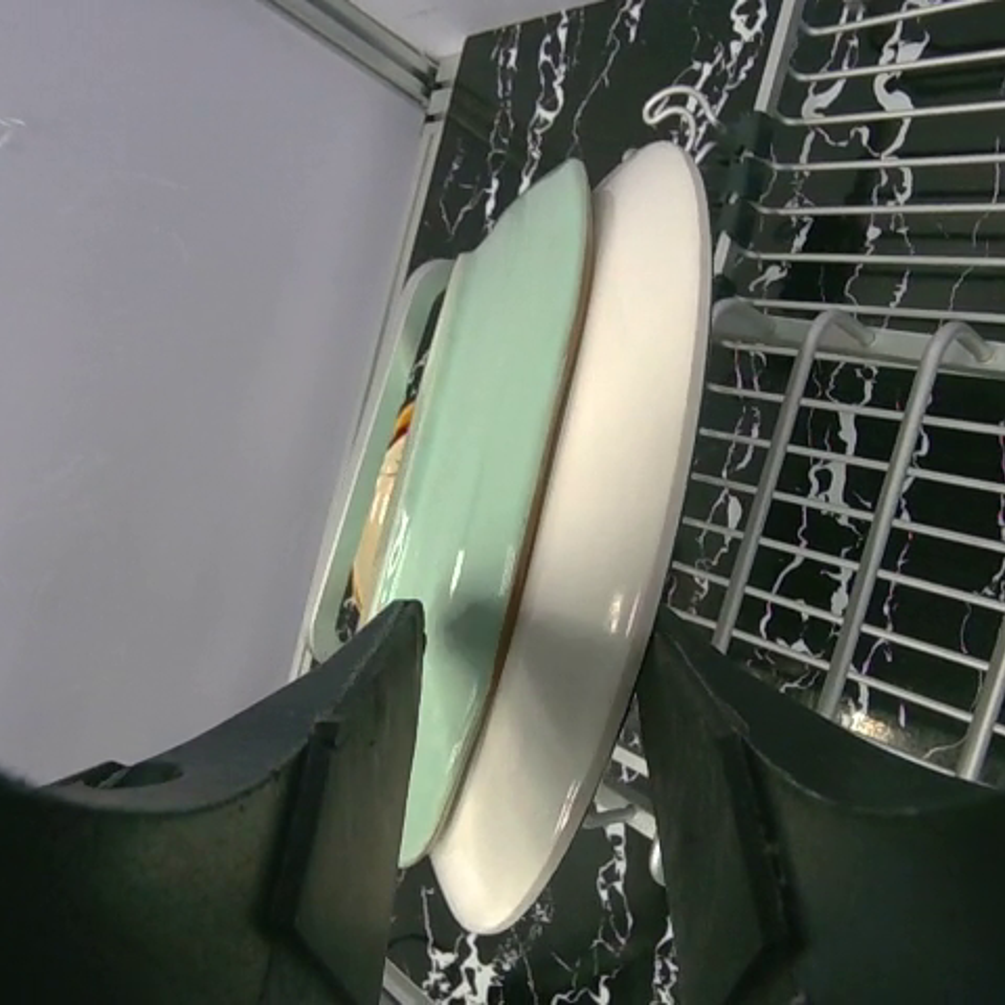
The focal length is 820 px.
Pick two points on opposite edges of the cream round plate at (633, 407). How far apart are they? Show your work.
True span ≈ 14.2 cm
Opposite edges: (495, 930), (686, 156)
Span in the image = sqrt((686 - 495)^2 + (930 - 156)^2) = 797 px
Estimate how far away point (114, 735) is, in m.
0.677
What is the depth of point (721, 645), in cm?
44.5
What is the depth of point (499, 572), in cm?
14.6
